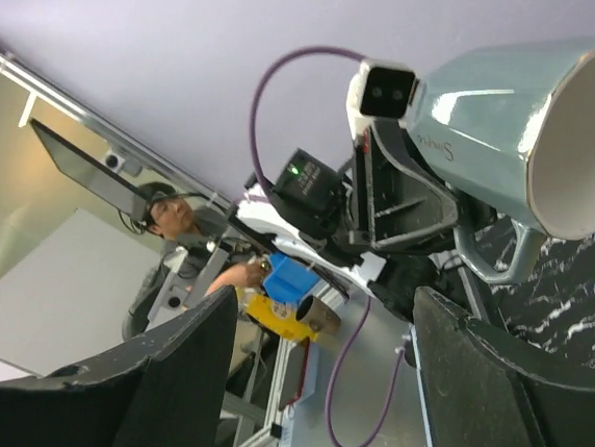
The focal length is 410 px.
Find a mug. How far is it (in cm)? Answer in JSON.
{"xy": [541, 129], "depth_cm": 14.9}
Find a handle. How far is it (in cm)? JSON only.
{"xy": [529, 239], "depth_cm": 18.7}
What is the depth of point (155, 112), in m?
0.763
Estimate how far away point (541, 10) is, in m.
0.630
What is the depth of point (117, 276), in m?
2.488
